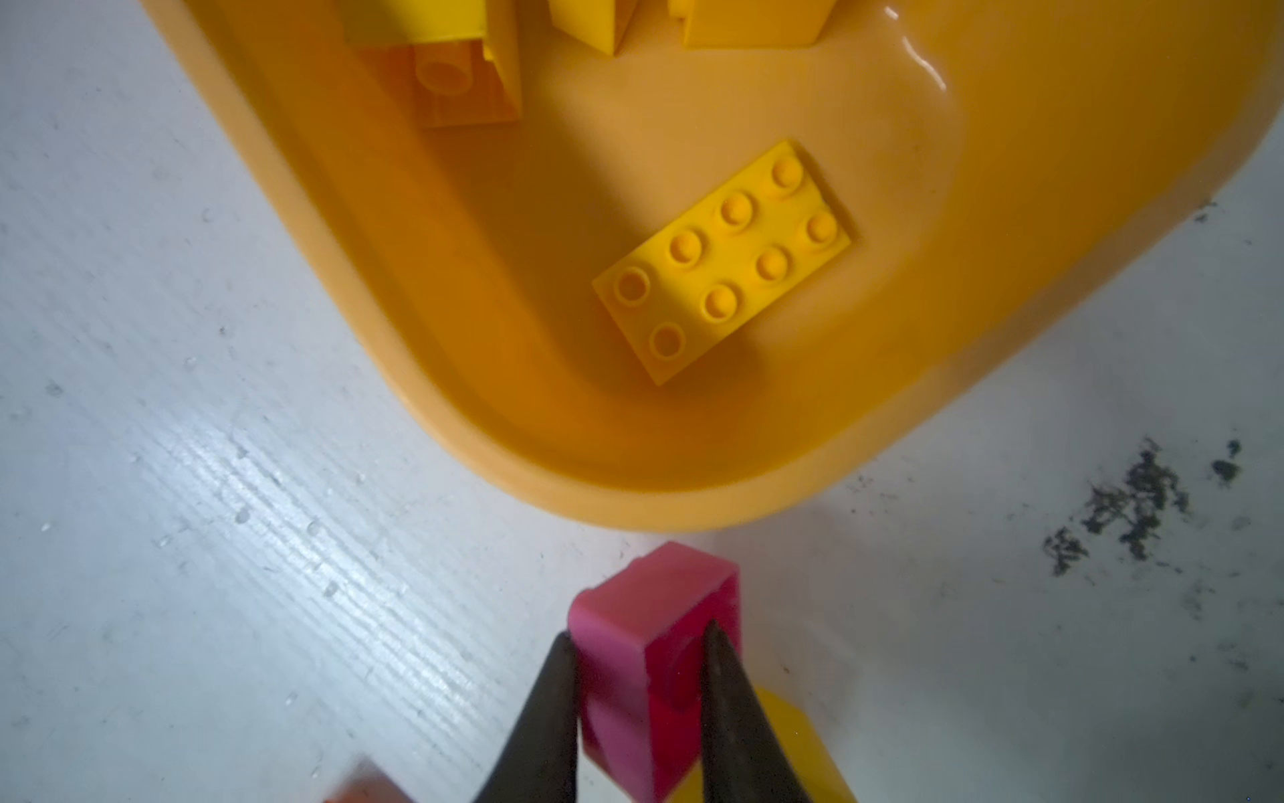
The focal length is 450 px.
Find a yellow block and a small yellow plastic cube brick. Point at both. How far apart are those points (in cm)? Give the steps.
Yellow block: pixel (737, 29), depth ~ 12.3 cm
Small yellow plastic cube brick: pixel (756, 238), depth ~ 12.1 cm
Offset across the image ~ 5.5 cm
Depth offset = 12.3 - 12.1 = 0.2 cm
Distance = sqrt(offset across the image**2 + depth offset**2) = sqrt(5.5**2 + 0.2**2) = 5.5 cm
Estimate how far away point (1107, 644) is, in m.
0.134
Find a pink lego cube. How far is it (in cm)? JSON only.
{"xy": [639, 620], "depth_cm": 8.0}
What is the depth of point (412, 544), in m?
0.129
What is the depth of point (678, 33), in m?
0.131
